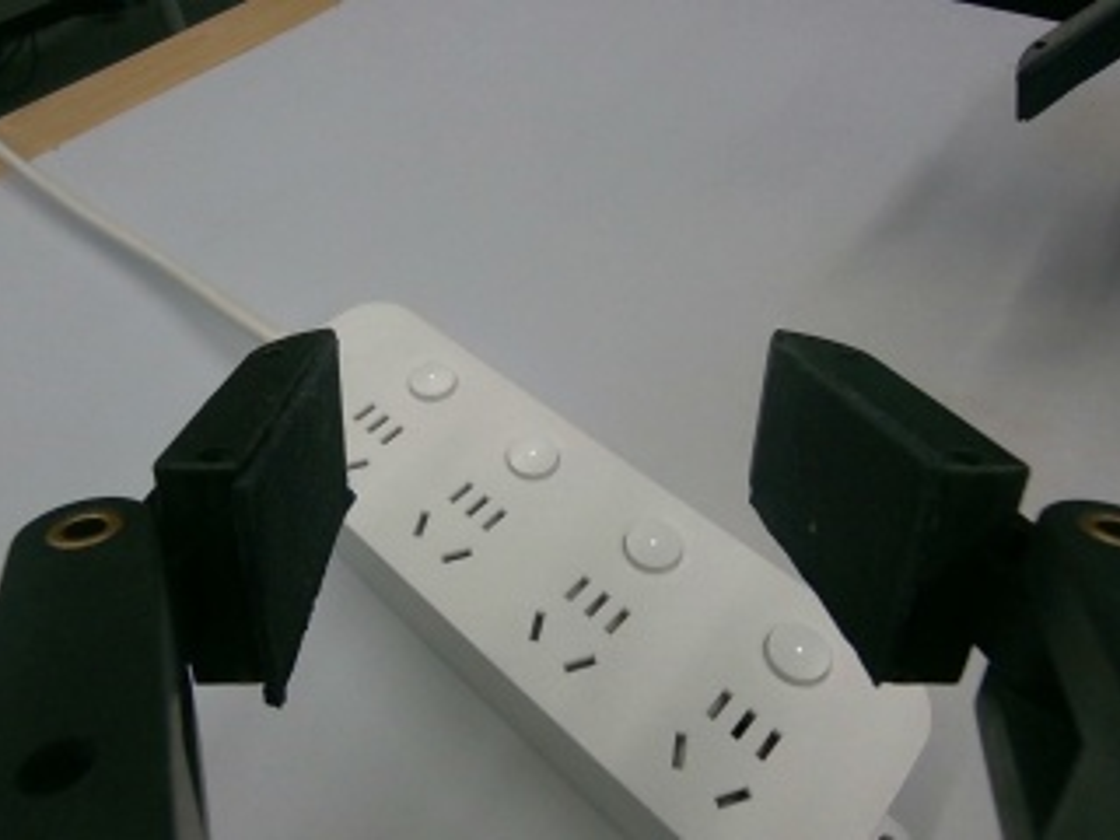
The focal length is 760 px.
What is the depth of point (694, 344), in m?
0.284
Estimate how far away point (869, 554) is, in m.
0.086
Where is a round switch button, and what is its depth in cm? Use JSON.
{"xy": [799, 656], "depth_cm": 17.7}
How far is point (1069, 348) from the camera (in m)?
0.273
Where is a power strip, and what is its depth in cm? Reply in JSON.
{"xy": [663, 659], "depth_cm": 18.0}
